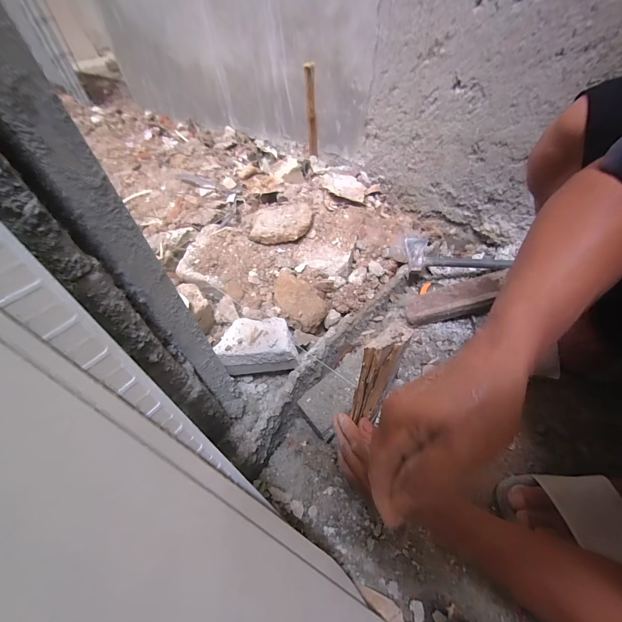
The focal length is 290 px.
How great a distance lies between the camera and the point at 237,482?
0.782 feet

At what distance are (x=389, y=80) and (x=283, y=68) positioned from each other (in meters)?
0.346

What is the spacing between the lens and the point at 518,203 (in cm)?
65.2

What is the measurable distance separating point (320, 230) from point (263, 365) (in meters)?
0.372

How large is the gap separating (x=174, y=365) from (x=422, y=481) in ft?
0.994

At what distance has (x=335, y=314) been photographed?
24.03 inches

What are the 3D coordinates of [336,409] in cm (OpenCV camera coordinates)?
(4.6, 17.3, 51.0)

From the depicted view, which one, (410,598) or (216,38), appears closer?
(410,598)

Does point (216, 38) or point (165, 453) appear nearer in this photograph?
point (165, 453)

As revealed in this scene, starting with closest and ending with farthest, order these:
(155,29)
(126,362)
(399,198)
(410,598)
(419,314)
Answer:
(126,362) → (410,598) → (419,314) → (399,198) → (155,29)

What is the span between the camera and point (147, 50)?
1.212m

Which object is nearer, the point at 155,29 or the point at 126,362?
the point at 126,362

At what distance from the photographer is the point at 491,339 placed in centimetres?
18.8

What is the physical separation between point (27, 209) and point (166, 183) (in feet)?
2.838

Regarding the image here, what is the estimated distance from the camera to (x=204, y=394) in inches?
16.57

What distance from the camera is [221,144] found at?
1.096 metres

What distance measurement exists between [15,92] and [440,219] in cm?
82.7

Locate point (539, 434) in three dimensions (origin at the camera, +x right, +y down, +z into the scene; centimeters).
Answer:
(39.1, 21.2, 49.7)

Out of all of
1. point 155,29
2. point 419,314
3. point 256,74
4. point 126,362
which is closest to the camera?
point 126,362

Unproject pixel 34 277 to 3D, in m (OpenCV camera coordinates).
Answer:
(-0.145, -0.017, 0.152)

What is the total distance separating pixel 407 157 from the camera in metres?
0.751

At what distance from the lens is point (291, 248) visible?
705 mm

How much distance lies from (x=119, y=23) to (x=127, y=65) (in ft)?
0.556
